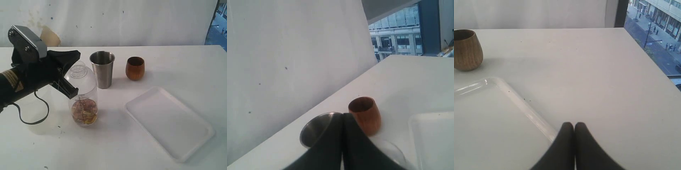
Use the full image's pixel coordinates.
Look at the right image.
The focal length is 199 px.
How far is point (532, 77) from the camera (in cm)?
44.4
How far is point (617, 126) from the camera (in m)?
0.326
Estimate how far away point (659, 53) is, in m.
1.999
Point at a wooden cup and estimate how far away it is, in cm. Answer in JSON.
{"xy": [462, 49], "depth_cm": 42.1}
